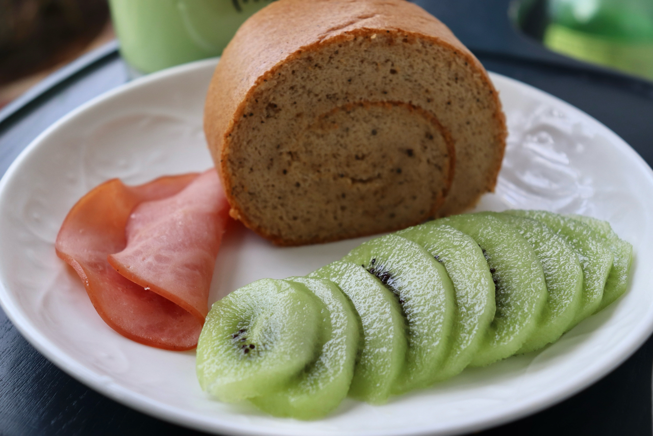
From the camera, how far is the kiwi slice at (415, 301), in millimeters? That's 241 millimeters.
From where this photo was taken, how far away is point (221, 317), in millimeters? I'd estimate 250 millimeters.
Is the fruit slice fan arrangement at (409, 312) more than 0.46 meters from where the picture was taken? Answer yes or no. No
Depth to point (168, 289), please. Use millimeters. Its depth is about 265 millimeters.
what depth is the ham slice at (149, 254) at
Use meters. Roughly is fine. About 0.28 meters from the camera.
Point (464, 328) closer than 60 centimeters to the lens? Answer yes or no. Yes
